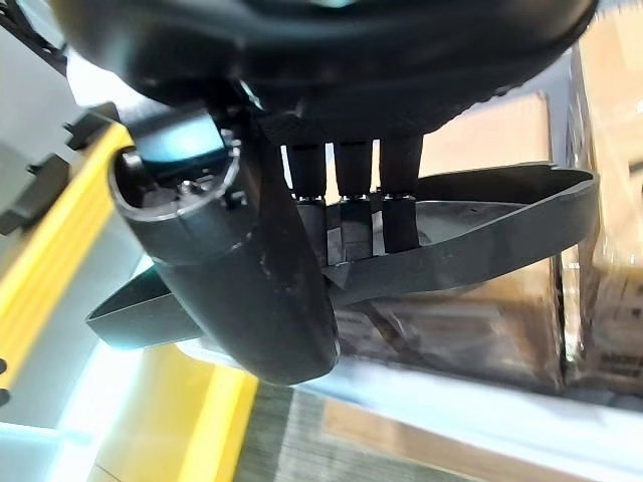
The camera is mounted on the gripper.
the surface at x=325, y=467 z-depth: 0.660 m
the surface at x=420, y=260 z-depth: 0.101 m
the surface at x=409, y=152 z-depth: 0.116 m
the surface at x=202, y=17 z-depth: 0.041 m
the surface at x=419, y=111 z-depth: 0.060 m
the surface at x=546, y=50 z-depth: 0.046 m
